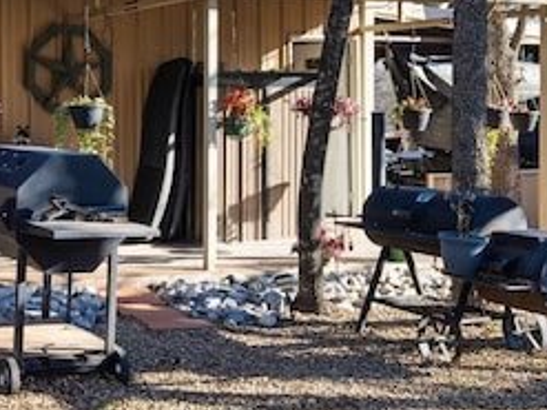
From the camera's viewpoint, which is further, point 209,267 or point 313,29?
point 313,29

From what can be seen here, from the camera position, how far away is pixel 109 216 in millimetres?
5604

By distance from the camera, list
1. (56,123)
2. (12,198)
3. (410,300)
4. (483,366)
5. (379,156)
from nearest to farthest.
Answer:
(12,198) < (483,366) < (410,300) < (56,123) < (379,156)

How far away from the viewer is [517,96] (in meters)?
15.4

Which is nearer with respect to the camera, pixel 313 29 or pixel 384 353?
pixel 384 353

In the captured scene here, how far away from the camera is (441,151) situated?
13384mm

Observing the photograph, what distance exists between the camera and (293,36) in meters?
11.2

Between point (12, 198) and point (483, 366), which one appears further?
point (483, 366)

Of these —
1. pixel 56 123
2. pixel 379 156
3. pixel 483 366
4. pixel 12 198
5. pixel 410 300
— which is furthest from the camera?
pixel 379 156

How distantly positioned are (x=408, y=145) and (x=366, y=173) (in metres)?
2.02

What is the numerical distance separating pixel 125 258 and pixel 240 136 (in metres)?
1.46

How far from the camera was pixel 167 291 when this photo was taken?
8.25 m

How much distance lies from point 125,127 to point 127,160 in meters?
0.31

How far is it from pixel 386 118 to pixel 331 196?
1742 millimetres

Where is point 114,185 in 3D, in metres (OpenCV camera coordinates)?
(-0.78, -0.10, 5.62)

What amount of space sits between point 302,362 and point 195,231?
4.62 meters

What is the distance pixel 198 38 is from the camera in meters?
10.7

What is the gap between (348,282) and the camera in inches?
347

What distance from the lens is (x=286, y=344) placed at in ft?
22.2

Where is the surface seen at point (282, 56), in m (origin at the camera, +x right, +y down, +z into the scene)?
(0.09, -1.44, 11.17)

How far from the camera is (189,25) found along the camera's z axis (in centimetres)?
1080

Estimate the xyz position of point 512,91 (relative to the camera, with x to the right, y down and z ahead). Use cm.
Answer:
(291, -140, 1446)

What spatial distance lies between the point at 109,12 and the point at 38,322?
14.5 ft
